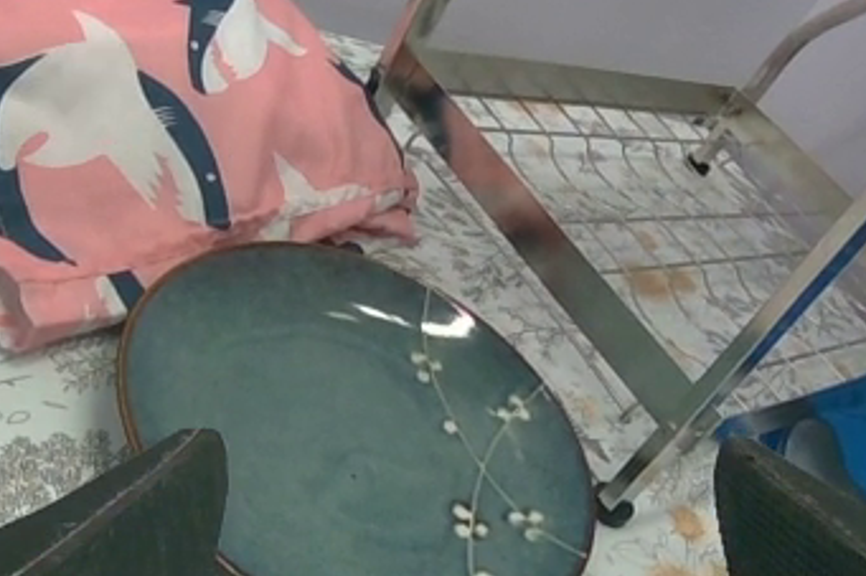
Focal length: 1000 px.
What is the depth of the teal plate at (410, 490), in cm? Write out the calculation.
Real span ≈ 20.5 cm
Opposite edges: (126, 333), (585, 562)
Apparent span = √((585 − 126)² + (562 − 333)²) = 513 px
Distance from the camera = focal length × real span ÷ apparent span = 1000 × 20.5 ÷ 513 = 40.0 cm
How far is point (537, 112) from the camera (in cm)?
77.1
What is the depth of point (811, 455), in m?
0.578
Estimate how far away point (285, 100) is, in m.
0.486
